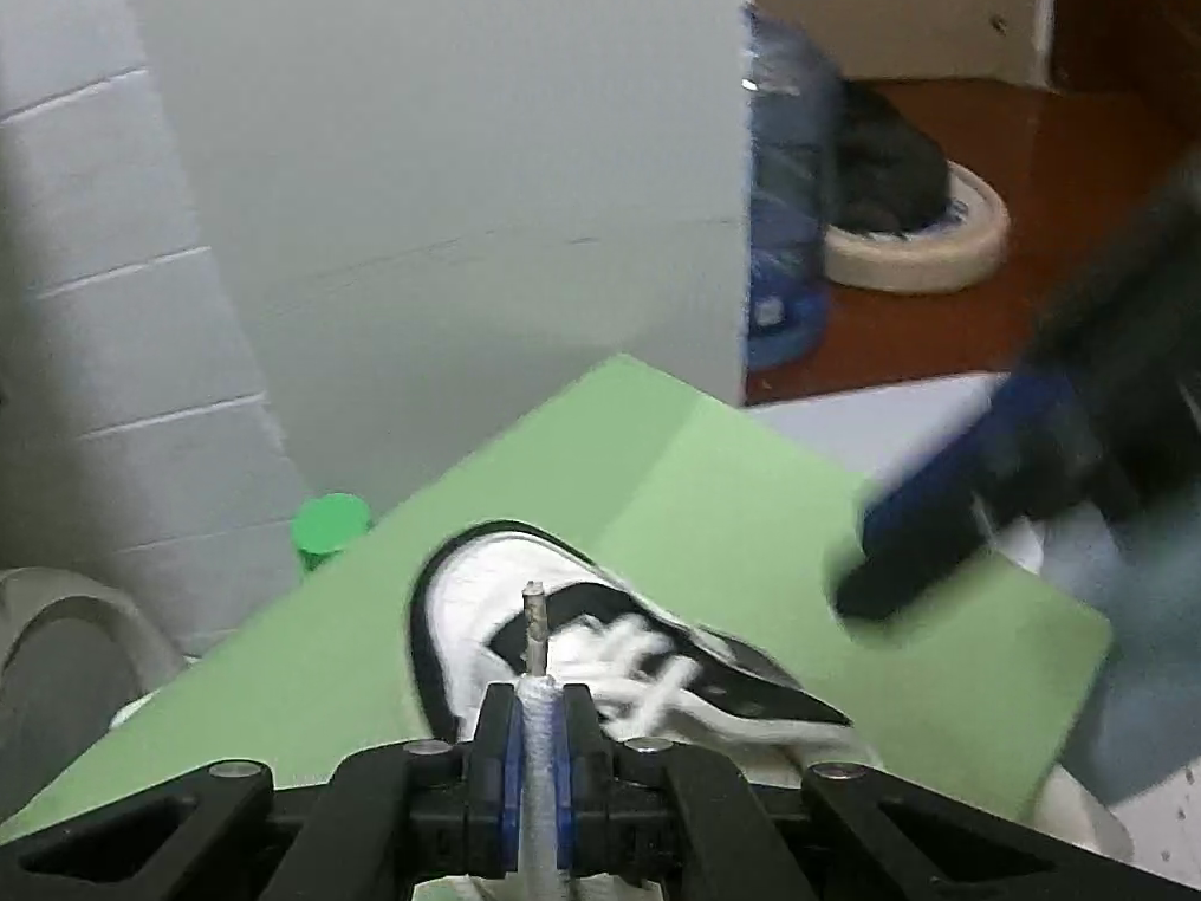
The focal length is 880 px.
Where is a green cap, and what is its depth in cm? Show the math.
Location: (316, 523)
Opposite edges: (294, 546), (362, 499)
Size in pixels = √((362 - 294)² + (546 - 499)²) = 83 px
Real size ≈ 4.8 cm
Depth = focal length · real size / size in pixels = 880 · 4.8 / 83 = 50.9 cm
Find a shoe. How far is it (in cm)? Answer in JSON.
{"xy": [670, 678], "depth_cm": 23.2}
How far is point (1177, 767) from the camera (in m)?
0.335
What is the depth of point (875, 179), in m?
1.132
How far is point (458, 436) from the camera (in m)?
0.529
